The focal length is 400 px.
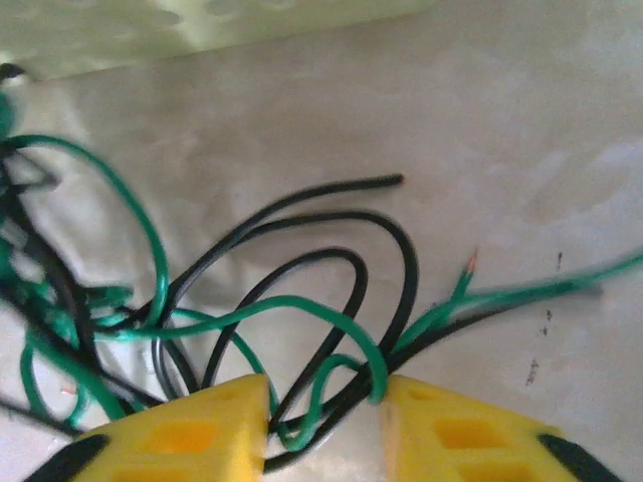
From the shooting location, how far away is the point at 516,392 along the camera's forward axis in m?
0.112

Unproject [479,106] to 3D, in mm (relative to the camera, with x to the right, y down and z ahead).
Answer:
(46, -40, 114)

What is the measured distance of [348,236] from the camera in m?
0.118

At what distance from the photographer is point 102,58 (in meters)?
0.118

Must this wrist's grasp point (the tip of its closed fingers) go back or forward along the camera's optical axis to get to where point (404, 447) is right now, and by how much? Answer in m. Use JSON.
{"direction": "back", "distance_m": 0.028}

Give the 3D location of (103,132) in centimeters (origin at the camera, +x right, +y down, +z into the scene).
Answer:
(-7.2, -3.7, 12.9)

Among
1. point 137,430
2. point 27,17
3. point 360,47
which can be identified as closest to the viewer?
point 137,430

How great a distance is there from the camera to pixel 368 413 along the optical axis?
117 millimetres

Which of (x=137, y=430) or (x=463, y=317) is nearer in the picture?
(x=137, y=430)

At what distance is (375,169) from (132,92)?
83mm

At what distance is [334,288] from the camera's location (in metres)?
0.119

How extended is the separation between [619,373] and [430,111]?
0.297 feet

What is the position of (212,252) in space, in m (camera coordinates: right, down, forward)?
(-0.033, 0.002, 0.121)

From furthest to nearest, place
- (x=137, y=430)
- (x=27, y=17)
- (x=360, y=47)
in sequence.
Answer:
(x=360, y=47) → (x=27, y=17) → (x=137, y=430)

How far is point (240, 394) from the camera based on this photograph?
80 millimetres

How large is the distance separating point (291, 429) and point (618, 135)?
0.393 feet

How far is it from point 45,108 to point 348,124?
102mm

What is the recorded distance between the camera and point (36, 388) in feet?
0.423

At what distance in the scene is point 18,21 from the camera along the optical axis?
0.094 m

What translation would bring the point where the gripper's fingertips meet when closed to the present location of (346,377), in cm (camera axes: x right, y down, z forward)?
(0.7, 0.4, 2.5)

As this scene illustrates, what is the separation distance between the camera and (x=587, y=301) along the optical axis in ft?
0.361

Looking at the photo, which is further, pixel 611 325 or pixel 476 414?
pixel 611 325

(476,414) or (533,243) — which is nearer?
(476,414)

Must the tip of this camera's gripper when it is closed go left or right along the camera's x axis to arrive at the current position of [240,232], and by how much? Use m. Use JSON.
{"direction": "left", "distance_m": 0.025}

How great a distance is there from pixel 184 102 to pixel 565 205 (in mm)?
119

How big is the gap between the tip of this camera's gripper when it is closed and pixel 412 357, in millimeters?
34

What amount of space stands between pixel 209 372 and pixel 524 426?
8.8 centimetres
